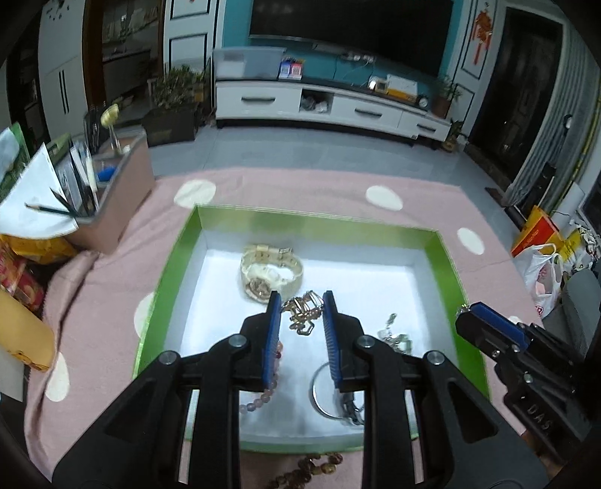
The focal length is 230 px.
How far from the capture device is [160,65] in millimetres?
1212

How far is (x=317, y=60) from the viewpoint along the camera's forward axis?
145.7cm

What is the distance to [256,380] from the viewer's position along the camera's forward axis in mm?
64

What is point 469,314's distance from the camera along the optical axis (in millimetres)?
117

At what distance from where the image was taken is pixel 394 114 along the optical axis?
1.570m

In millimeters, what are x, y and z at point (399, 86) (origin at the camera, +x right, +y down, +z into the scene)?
(886, -1361, 1610)

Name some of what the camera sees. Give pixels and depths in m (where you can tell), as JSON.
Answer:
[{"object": "green box", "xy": [443, 248], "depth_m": 0.225}, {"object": "gold chain", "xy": [304, 312]}, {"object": "TV cabinet", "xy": [327, 105], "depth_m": 1.553}, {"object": "pink bead bracelet", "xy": [263, 397]}, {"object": "brown bead bracelet", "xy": [312, 468]}, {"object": "yellow bottle", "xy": [19, 331]}]

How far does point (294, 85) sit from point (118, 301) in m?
1.617

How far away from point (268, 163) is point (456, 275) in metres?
1.218

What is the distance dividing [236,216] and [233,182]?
0.151 meters

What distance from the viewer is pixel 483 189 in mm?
1602

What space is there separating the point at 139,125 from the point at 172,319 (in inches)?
90.47

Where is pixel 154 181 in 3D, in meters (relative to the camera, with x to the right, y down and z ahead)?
(-0.257, -0.100, 0.338)

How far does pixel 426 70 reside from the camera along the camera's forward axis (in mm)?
1444

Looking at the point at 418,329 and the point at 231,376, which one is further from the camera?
the point at 418,329

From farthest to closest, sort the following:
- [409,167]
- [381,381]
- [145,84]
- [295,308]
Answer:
[145,84]
[409,167]
[295,308]
[381,381]

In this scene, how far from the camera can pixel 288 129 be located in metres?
1.627

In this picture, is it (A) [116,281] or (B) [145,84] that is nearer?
(A) [116,281]
